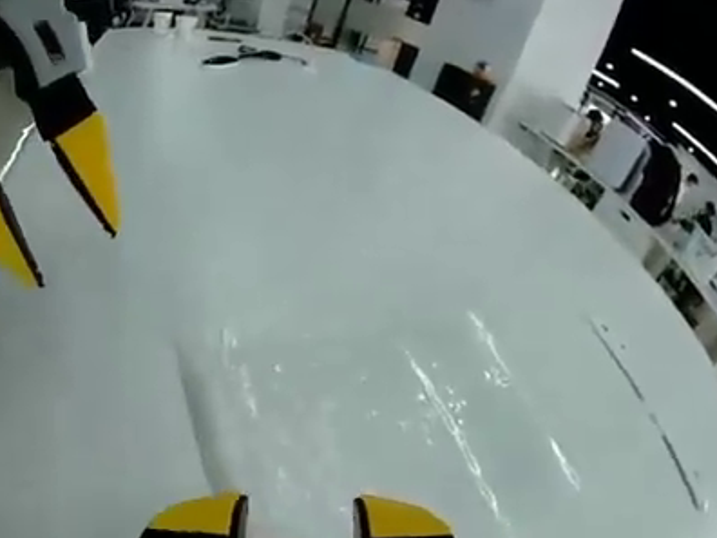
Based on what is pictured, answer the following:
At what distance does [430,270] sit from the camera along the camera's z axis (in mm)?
331

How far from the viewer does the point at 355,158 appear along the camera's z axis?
0.47m

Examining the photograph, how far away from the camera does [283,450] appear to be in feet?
0.53

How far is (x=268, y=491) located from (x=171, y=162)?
304 millimetres

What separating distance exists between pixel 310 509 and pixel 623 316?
1.773 ft

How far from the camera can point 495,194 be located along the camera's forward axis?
0.59m

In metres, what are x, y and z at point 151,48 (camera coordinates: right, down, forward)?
(-0.487, -0.582, 0.742)

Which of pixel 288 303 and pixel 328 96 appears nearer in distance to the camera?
pixel 288 303

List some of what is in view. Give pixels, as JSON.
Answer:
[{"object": "clear plastic zip bag", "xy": [384, 410]}]

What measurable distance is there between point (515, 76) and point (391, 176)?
7.386 ft

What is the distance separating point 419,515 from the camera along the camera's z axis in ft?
0.28

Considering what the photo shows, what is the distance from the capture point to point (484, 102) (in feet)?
7.51

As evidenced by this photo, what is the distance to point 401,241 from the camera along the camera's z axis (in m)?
0.35

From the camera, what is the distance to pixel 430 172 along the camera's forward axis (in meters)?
0.54

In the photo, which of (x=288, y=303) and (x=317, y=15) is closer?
(x=288, y=303)

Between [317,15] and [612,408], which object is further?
[317,15]

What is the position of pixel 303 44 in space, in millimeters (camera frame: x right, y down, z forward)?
(-195, -973, 1425)

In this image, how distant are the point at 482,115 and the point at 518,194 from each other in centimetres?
197.8
